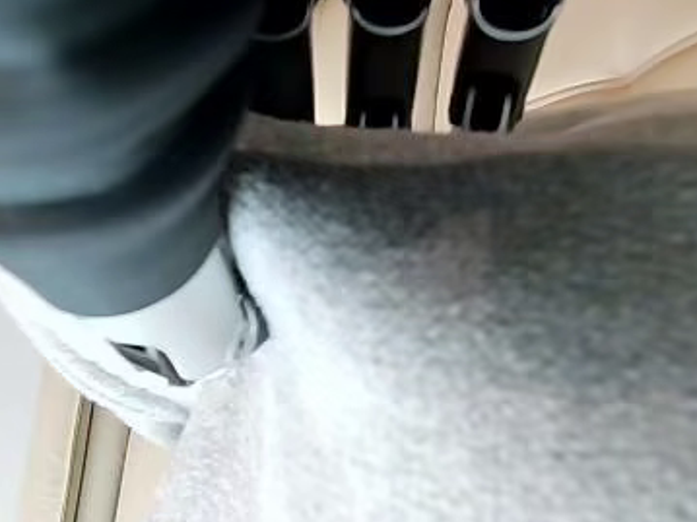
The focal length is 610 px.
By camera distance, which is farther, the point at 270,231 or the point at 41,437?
the point at 41,437

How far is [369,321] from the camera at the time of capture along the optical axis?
0.09 meters

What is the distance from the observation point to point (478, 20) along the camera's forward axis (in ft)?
0.36

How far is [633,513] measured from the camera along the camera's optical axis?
87 mm

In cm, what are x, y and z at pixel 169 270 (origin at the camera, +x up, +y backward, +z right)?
(-0.1, -8.5, -2.5)

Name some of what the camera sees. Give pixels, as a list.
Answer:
- grey cushion fabric (571, 425)

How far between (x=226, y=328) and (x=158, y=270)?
18mm

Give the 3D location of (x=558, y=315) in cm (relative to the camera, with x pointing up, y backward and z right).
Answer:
(-0.8, -9.1, 2.9)

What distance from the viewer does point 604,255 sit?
0.09 metres

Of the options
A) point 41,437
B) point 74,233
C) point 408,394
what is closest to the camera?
point 74,233

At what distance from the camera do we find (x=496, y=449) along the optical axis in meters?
0.09

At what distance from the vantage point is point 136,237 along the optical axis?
0.256 feet

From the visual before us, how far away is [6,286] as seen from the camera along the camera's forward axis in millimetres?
81

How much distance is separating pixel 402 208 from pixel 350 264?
0.01 m

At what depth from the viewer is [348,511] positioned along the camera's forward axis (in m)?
0.10

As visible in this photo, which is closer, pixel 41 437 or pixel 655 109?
pixel 655 109

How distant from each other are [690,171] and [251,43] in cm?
5.6

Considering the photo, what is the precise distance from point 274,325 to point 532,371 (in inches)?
1.54
